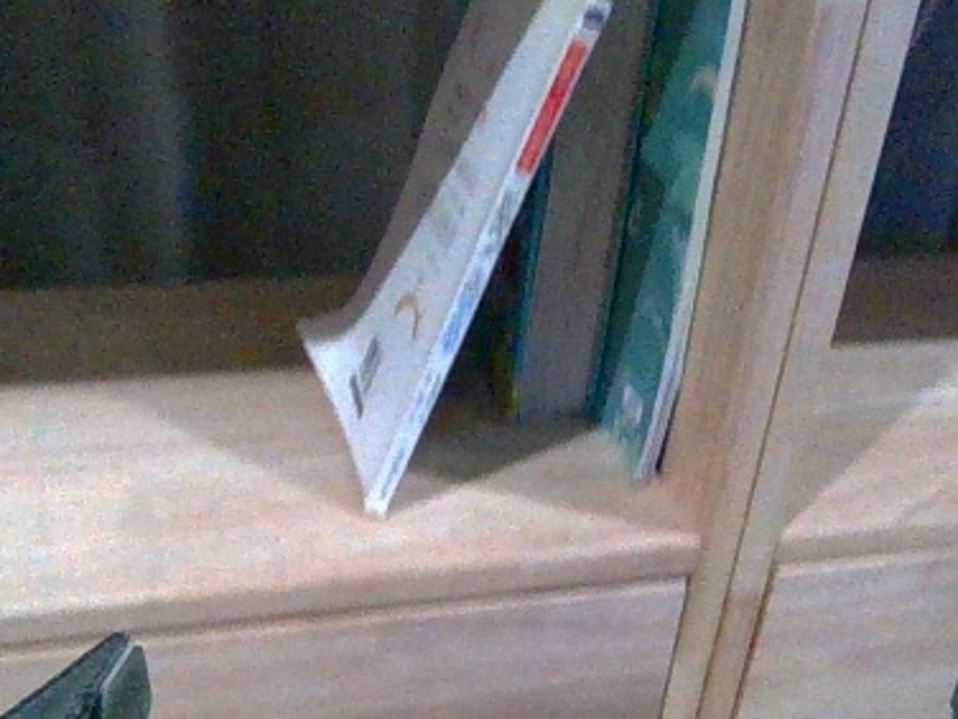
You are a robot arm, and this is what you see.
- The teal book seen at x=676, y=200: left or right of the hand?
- right
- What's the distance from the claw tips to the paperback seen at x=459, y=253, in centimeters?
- 29.6cm
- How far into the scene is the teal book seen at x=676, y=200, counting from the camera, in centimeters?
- 39.0cm
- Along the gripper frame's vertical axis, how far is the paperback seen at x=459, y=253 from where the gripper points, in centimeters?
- down: 5.2cm
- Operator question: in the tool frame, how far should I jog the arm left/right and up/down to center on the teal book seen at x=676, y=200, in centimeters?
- right: 7.6cm and down: 3.7cm
